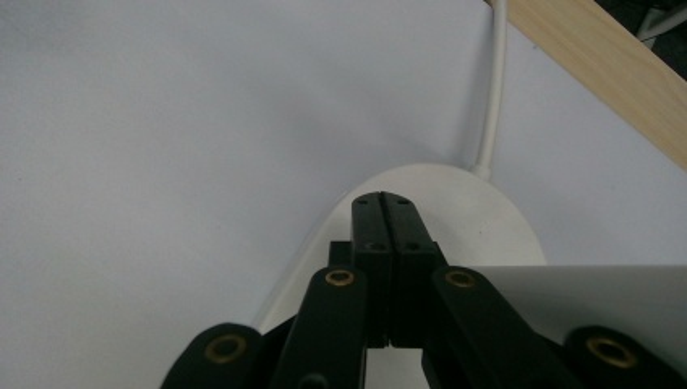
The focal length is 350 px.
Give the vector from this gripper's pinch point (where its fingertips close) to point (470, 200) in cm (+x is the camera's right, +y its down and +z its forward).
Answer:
(4.2, -0.4, 2.9)

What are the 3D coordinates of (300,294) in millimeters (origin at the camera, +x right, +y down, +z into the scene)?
(-11, 27, 94)

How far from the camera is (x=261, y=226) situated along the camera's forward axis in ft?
0.471

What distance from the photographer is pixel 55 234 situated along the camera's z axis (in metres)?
0.126

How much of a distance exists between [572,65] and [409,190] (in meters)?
0.168

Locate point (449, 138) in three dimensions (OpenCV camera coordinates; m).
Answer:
(0.053, -0.027, 0.173)

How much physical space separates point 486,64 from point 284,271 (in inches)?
5.93

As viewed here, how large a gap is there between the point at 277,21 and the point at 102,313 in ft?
0.461

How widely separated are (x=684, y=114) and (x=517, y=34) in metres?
0.142

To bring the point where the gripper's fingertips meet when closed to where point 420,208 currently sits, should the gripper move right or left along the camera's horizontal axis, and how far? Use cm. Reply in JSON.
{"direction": "right", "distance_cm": 2.0}

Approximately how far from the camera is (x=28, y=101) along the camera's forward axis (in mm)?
132

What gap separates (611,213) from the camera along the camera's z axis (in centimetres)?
18.8

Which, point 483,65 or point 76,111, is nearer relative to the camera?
point 76,111

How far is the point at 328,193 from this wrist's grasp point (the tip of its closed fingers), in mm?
44

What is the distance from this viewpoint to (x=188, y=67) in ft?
0.490

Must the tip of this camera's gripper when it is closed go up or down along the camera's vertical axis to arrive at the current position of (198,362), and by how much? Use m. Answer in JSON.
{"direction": "down", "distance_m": 0.019}

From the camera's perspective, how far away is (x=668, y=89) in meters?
0.237

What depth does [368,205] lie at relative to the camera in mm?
100

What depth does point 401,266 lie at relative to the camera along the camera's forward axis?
0.075 metres

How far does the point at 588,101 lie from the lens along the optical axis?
0.200 metres

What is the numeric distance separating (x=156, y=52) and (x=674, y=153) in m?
0.304

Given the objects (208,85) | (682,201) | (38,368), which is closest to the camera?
(38,368)

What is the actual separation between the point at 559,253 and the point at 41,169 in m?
0.228

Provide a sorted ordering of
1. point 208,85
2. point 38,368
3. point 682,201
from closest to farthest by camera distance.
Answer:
point 38,368 < point 208,85 < point 682,201

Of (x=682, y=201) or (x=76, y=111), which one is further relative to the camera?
(x=682, y=201)

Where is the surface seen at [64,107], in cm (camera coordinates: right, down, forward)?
(-10.8, -3.3, 13.5)

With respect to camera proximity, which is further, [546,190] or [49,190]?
[546,190]
